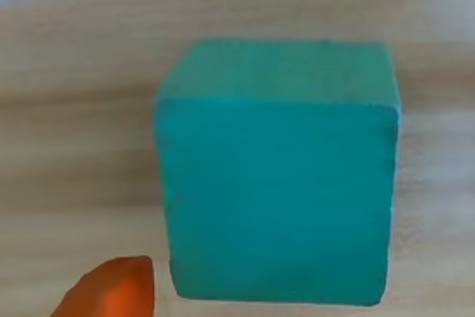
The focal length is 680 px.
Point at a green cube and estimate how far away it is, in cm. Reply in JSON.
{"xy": [276, 170], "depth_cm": 11.5}
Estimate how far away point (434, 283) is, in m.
0.174
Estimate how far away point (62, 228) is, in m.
0.170
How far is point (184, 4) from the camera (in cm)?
14.0
